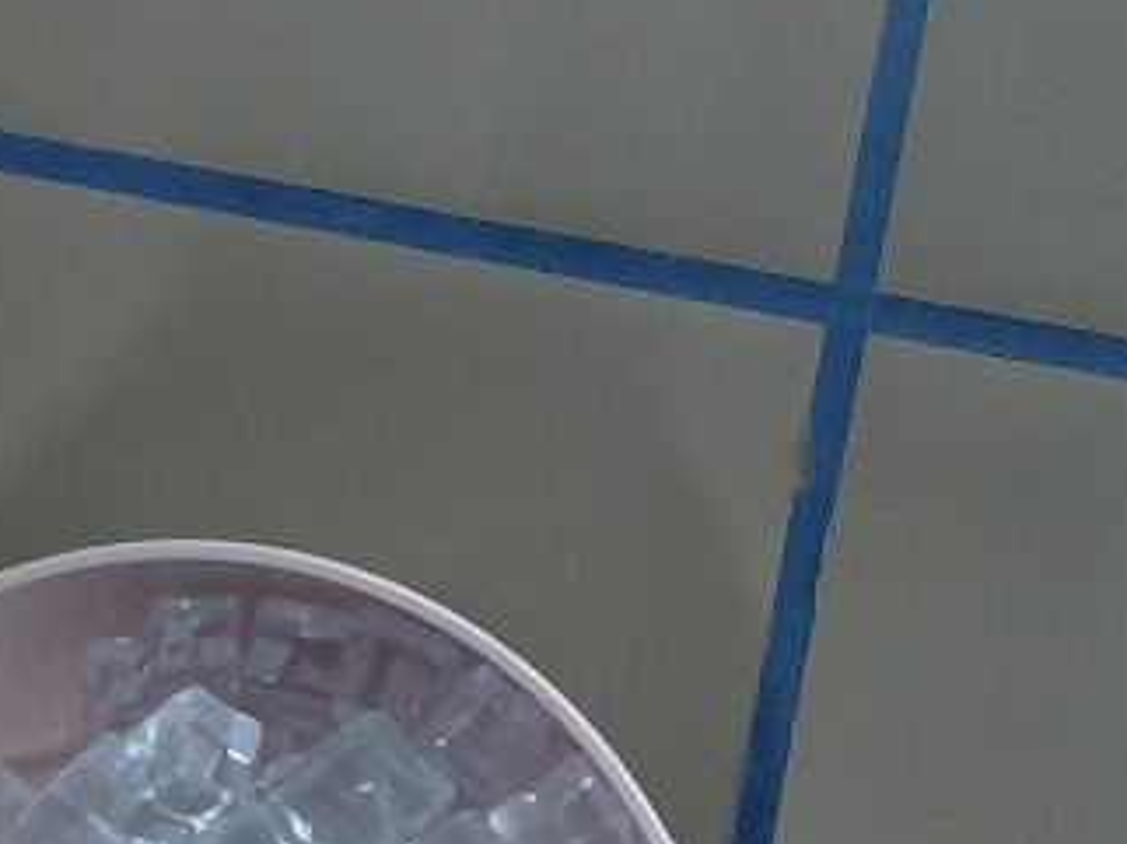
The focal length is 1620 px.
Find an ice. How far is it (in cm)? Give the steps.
Location: (362, 789)
Endpoints: (305, 841), (410, 743)
Apparent size = sqrt((410 - 305)**2 + (841 - 743)**2) = 144 px
Physical size ~ 2.9 cm
Distance = focal length * physical size / apparent size = 1620 * 2.9 / 144 = 32.6 cm
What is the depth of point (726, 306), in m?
0.388
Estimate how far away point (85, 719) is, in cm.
34.6
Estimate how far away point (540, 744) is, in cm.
32.1
